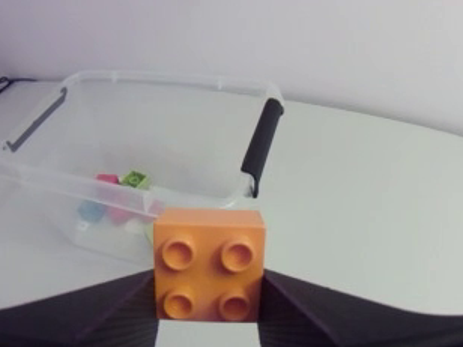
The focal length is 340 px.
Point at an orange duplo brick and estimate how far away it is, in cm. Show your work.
Position in the image: (212, 263)
Edges: (154, 264), (264, 267)
Size in the image = √((264 − 154)² + (267 − 264)²) = 110 px
True size ≈ 3.1 cm
Distance = focal length × true size ÷ size in the image = 340 × 3.1 ÷ 110 = 9.6 cm
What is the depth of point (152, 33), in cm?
62.2
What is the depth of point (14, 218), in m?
0.491
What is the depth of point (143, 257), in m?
0.415
